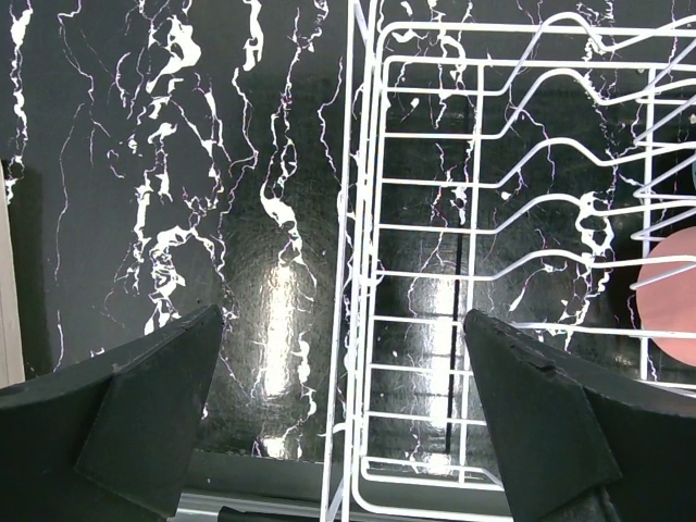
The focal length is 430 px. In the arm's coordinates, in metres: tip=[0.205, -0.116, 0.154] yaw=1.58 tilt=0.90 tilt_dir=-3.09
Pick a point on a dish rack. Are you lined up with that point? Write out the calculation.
Dish rack: pixel (482, 78)
Where the gripper would land if lowered straight down: (353, 305)
Offset right in the image ~ 0.085 m
Offset up in the image ~ 0.153 m
Image right, in the arm's axes = (cos(yaw), sin(yaw)) = (cos(1.58), sin(1.58)) = (-0.009, 1.000)
Image up, in the arm's axes = (-sin(yaw), cos(yaw)) = (-1.000, -0.009)
Move = offset right * image right + offset up * image up = 0.085 * (-0.009, 1.000) + 0.153 * (-1.000, -0.009) = (-0.154, 0.084) m
Goal = tip + move = (0.205, -0.116) + (-0.154, 0.084) = (0.051, -0.032) m
Length of the move = sqrt((-0.154)**2 + 0.084**2) = 0.175 m
Lined up (within 0.02 m)? 0.175 >= 0.02, so no
